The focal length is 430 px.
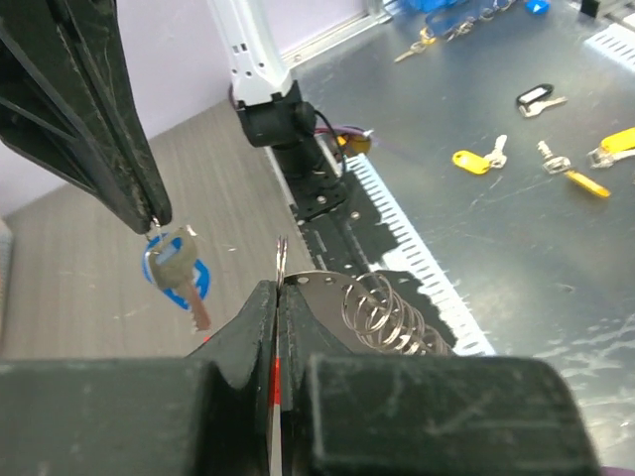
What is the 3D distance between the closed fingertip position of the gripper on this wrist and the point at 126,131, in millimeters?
76

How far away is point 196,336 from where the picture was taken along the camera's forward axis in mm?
533

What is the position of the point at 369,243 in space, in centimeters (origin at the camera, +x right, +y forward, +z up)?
(6.3, 53.6, -0.7)

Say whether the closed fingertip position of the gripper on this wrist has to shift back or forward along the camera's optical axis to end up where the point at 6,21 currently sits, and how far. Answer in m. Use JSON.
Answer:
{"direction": "back", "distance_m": 0.031}

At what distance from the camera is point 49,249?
0.720m

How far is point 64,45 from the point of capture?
0.130 metres

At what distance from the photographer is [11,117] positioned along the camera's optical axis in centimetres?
16.0

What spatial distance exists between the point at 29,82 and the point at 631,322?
1.599 ft

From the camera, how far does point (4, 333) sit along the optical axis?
0.635 meters

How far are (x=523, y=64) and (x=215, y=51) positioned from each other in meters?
0.505

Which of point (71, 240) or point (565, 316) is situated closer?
point (565, 316)

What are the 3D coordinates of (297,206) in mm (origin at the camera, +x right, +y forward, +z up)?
(-29, 600, 44)

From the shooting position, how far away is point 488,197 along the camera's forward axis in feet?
1.717

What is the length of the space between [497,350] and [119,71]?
0.408 meters

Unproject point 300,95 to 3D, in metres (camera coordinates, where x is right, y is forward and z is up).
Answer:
(-0.023, 0.541, 0.179)

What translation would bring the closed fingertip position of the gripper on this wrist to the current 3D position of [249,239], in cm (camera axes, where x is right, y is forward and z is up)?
(-8.1, 44.9, 1.7)

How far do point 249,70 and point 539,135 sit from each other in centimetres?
36.4

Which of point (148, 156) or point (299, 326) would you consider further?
point (148, 156)

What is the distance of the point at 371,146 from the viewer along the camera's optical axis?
62.8cm

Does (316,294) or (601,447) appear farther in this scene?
(316,294)

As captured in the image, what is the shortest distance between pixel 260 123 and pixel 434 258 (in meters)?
0.261

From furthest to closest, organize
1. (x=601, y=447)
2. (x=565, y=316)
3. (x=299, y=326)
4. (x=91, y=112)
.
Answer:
(x=565, y=316)
(x=601, y=447)
(x=91, y=112)
(x=299, y=326)

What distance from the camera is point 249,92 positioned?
0.498 metres

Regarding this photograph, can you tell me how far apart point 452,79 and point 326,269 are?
0.353m

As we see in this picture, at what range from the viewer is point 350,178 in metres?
0.604

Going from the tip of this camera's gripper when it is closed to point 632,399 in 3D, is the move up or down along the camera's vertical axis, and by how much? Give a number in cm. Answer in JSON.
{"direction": "down", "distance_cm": 11.6}

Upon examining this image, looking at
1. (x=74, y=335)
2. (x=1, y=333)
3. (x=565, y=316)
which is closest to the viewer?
(x=565, y=316)
